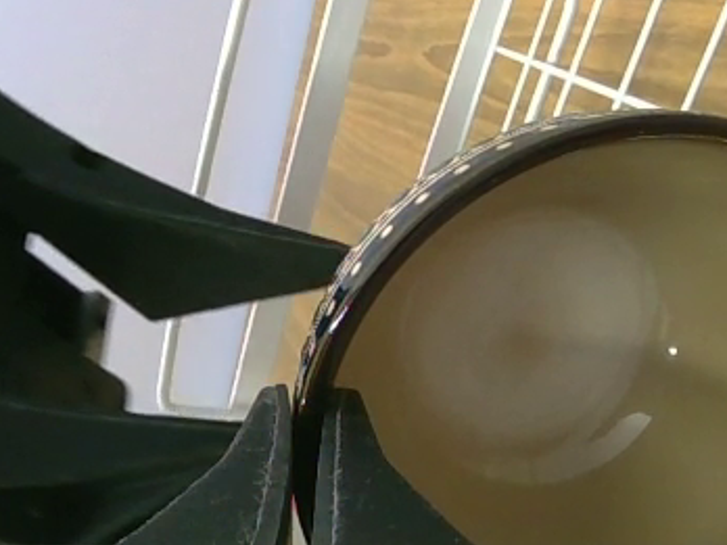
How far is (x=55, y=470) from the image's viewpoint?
172 mm

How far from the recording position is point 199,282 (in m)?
0.241

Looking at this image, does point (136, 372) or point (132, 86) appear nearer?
point (132, 86)

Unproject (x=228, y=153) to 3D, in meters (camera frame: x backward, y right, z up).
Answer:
(-0.728, -0.119, 0.105)

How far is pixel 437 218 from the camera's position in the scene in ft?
0.401

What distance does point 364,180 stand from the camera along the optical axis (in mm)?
524

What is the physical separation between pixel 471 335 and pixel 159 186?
0.102 m

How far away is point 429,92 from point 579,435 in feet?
1.008

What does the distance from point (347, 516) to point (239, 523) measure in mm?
12

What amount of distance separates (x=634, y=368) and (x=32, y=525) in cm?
14.2

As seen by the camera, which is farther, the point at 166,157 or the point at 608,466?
the point at 166,157

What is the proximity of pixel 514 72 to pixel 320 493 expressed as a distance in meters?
0.315

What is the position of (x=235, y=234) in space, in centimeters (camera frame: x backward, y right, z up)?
(-22.3, -3.5, 1.0)

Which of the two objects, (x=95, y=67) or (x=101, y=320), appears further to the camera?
(x=95, y=67)

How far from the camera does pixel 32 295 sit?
0.230 m

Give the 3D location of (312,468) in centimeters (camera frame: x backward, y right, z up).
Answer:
(-10.4, -0.7, -2.5)

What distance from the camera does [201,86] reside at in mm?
699

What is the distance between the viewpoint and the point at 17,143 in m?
0.204

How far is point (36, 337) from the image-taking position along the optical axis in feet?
0.711

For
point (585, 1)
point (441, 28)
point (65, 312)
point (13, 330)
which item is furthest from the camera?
point (441, 28)

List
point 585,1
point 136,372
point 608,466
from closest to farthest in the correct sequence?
point 608,466
point 585,1
point 136,372

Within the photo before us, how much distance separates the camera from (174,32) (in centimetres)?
67.7

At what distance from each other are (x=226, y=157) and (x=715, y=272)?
0.609 metres
